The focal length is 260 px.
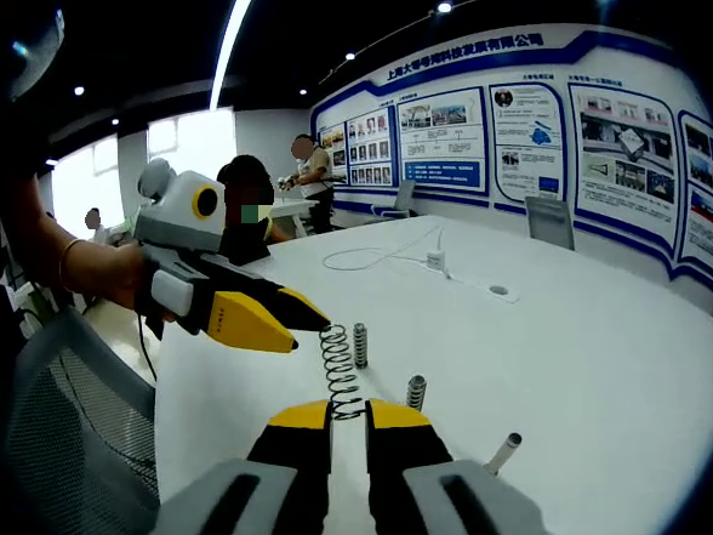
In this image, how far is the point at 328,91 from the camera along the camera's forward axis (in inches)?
145.43

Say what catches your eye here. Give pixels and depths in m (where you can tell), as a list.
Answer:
- bare pin [503, 453]: 0.124 m
- spring [340, 369]

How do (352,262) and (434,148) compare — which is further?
(434,148)

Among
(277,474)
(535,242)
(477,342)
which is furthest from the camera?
(535,242)

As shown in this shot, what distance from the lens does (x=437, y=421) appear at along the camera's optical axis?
8.18 inches

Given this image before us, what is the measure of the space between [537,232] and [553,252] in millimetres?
549

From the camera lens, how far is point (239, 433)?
0.19 meters

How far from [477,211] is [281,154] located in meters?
3.65

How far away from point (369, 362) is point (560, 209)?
5.203 ft

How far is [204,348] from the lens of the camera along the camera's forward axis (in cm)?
32.6

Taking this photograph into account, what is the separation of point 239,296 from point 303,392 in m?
0.18

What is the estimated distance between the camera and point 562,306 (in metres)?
0.38

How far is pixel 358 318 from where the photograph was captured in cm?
40.1

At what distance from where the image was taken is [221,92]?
3247mm

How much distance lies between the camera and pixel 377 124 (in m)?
3.02

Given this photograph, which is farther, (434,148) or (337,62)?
(337,62)

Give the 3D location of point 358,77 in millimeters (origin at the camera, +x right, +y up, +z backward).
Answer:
(45, 2794, -2976)

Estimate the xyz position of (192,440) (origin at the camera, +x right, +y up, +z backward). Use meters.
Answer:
(-0.167, -0.174, -0.174)
